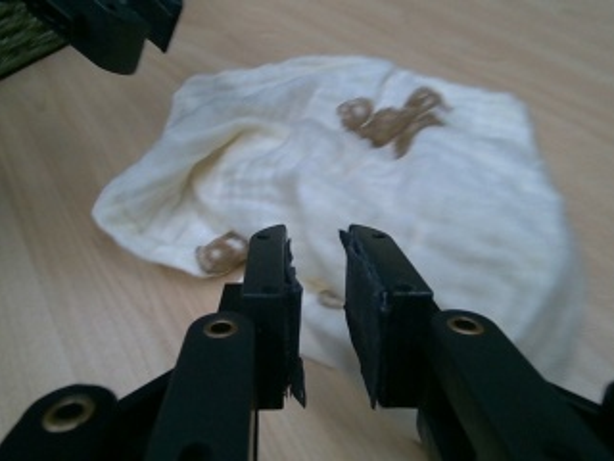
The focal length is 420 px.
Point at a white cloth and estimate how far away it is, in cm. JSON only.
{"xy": [256, 164], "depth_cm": 19.9}
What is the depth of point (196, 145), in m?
0.202
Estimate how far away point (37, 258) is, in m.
0.210
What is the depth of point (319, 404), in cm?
14.9
